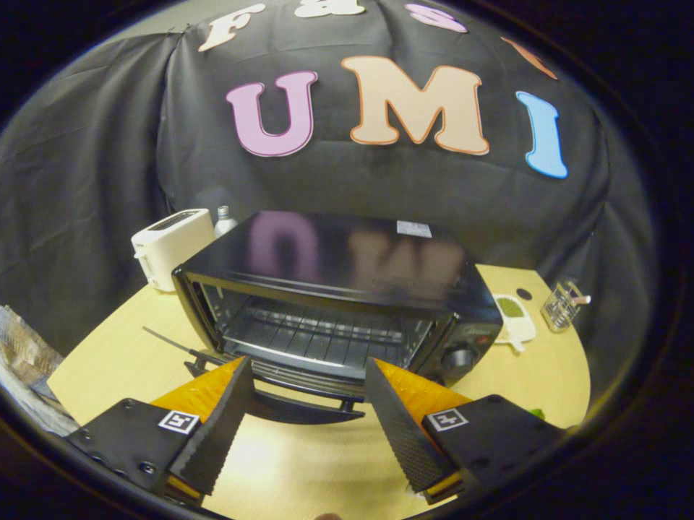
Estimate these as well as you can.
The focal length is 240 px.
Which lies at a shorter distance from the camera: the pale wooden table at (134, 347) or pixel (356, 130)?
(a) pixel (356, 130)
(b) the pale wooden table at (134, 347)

b

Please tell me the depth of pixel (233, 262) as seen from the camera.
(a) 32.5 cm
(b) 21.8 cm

b

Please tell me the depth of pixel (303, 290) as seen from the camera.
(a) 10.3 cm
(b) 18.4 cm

b

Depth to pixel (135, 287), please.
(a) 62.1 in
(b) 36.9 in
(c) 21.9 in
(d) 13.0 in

c

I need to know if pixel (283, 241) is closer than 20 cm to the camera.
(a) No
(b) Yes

a

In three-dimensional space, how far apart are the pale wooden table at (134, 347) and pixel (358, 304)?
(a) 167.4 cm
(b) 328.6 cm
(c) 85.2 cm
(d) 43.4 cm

d

